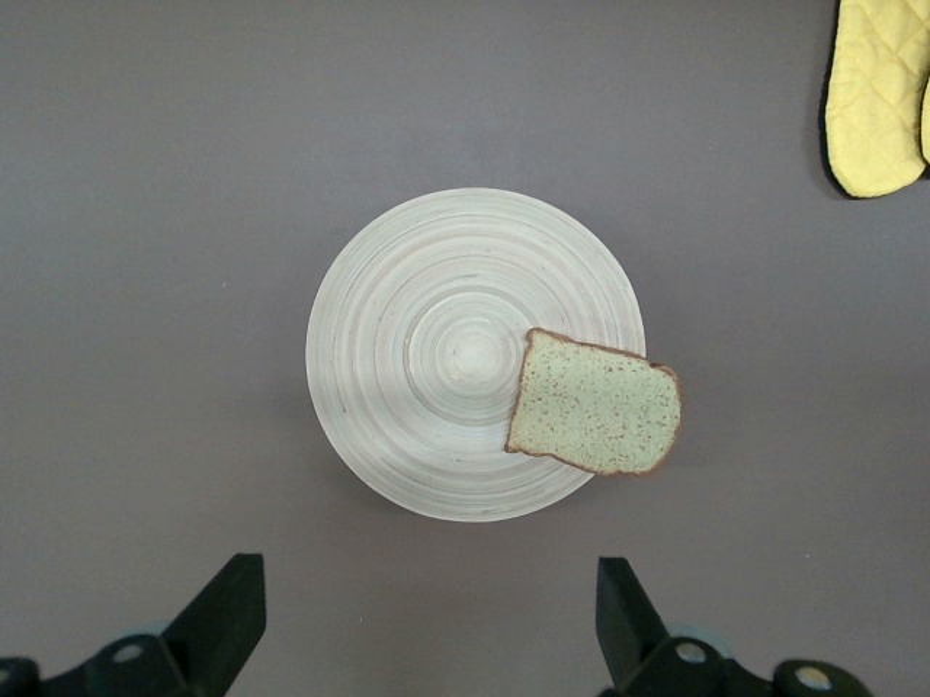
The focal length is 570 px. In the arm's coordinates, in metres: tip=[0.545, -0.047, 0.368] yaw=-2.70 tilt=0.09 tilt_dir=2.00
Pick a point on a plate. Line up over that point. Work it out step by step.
Plate: pixel (422, 363)
Where the gripper would land: (459, 351)
Offset right in the picture ≈ -0.035 m
Offset up in the picture ≈ -0.010 m
Picture right, in the arm's axes = (cos(yaw), sin(yaw)) = (cos(-2.70), sin(-2.70)) = (-0.904, -0.427)
Picture up, in the arm's axes = (-sin(yaw), cos(yaw)) = (0.427, -0.904)
Move = offset right * picture right + offset up * picture up = -0.035 * (-0.904, -0.427) + (-0.010) * (0.427, -0.904) = (0.027, 0.024) m
Target = tip + move = (0.545, -0.047) + (0.027, 0.024) = (0.572, -0.023) m
Length of the move = sqrt(0.027^2 + 0.024^2) = 0.036 m
Lined up already (within 0.02 m)? 0.036 >= 0.02, so no
